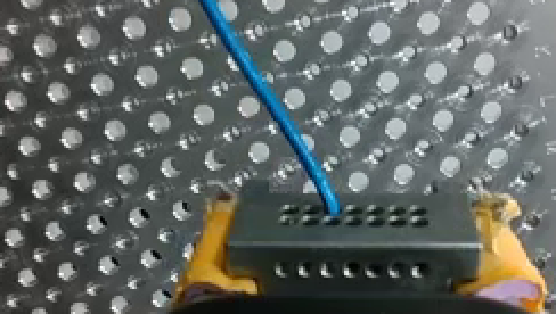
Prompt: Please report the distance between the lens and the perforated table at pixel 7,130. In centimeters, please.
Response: Roughly 33.0 cm from the viewpoint.

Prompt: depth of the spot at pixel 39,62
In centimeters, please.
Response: Its depth is about 32.2 cm.

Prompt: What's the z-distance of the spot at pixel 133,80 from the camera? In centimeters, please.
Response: It's roughly 31.9 cm from the lens.

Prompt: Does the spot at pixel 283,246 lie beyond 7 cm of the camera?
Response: yes

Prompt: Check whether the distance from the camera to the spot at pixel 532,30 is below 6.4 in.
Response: no

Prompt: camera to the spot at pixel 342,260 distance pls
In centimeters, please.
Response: Depth: 11.2 cm.

